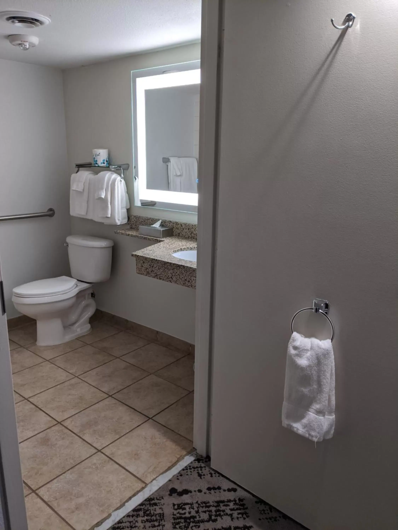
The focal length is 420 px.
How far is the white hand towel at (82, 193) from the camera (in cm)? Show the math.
Opposite edges: (83, 170), (75, 216)
True size ~ 35.0 cm
Size in pixels = sqrt((83 - 75)**2 + (216 - 170)**2) = 47 px
Depth = focal length * true size / size in pixels = 420 * 35.0 / 47 = 312.8 cm
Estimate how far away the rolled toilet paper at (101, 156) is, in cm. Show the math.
Opposite edges: (100, 148), (100, 167)
True size ~ 13.4 cm
Size in pixels = 167 - 148 = 19 px
Depth = focal length * true size / size in pixels = 420 * 13.4 / 19 = 296.2 cm
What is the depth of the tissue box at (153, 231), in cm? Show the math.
Opposite edges: (138, 231), (173, 232)
True size ~ 23.3 cm
Size in pixels = sqrt((173 - 138)**2 + (232 - 231)**2) = 35 px
Depth = focal length * true size / size in pixels = 420 * 23.3 / 35 = 279.6 cm
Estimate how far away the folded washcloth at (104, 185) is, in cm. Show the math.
Opposite edges: (105, 171), (101, 198)
True size ~ 19.5 cm
Size in pixels = sqrt((105 - 101)**2 + (198 - 171)**2) = 27 px
Depth = focal length * true size / size in pixels = 420 * 19.5 / 27 = 303.3 cm
